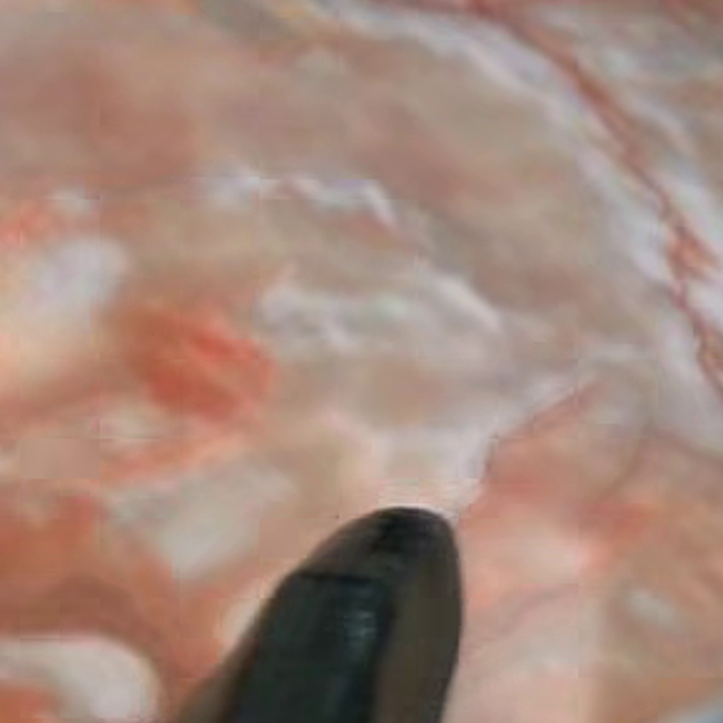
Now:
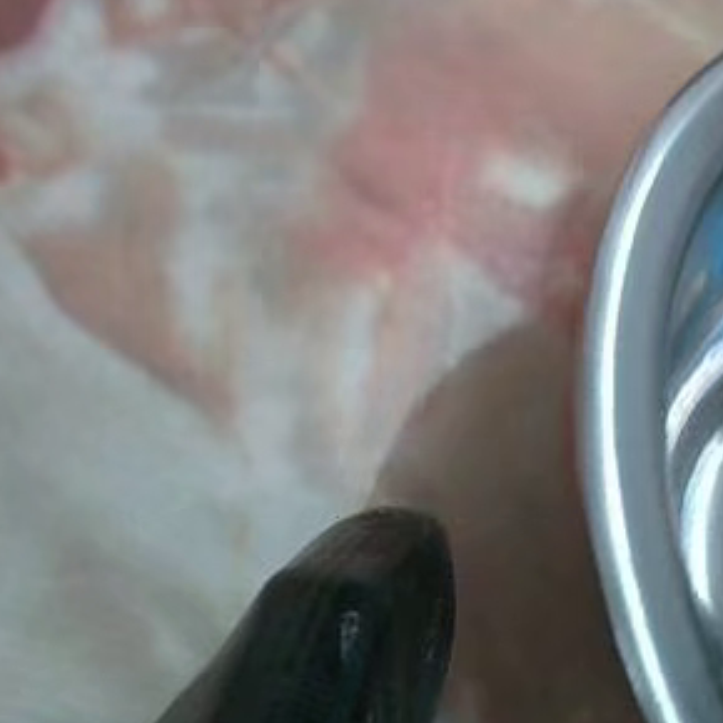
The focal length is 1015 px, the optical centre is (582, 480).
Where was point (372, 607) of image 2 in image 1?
on the gripper
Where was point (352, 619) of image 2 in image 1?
on the gripper
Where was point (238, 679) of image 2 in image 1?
on the gripper
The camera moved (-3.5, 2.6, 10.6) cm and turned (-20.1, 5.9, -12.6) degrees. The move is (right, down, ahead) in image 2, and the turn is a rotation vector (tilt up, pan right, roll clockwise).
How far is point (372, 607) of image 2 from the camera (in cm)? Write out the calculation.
In image 1: it moves with the camera, so can't triangulate
Estimated depth ~ 8.3 cm
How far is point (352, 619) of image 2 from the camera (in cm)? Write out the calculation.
In image 1: it moves with the camera, so can't triangulate
Estimated depth ~ 8.0 cm
